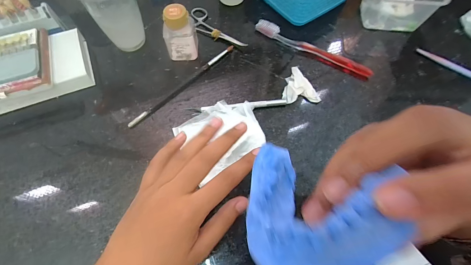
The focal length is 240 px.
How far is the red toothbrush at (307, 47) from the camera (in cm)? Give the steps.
Edge pixels: (256, 23), (370, 76)
Physical span parallel to the image plane: about 19.2 cm
Span in the image = sqrt((370 - 256)^2 + (76 - 23)^2) = 126 px
Depth = focal length * physical span / span in the image = 240 * 19.2 / 126 = 36.6 cm
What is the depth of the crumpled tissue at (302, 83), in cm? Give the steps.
Edge pixels: (281, 98), (321, 98)
Physical span parallel to the image plane: about 5.6 cm
Span in the image = 321 - 281 = 40 px
Depth = focal length * physical span / span in the image = 240 * 5.6 / 40 = 33.6 cm
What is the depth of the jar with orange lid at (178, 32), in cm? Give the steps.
Edge pixels: (173, 3), (186, 60)
Physical span parallel to the image plane: about 8.3 cm
Span in the image = sqrt((186 - 173)^2 + (60 - 3)^2) = 58 px
Depth = focal length * physical span / span in the image = 240 * 8.3 / 58 = 34.3 cm
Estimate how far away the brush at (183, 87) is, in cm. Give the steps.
Edge pixels: (128, 128), (233, 47)
Physical span parallel to the image plane: about 19.0 cm
Span in the image = sqrt((233 - 128)^2 + (128 - 47)^2) = 133 px
Depth = focal length * physical span / span in the image = 240 * 19.0 / 133 = 34.3 cm
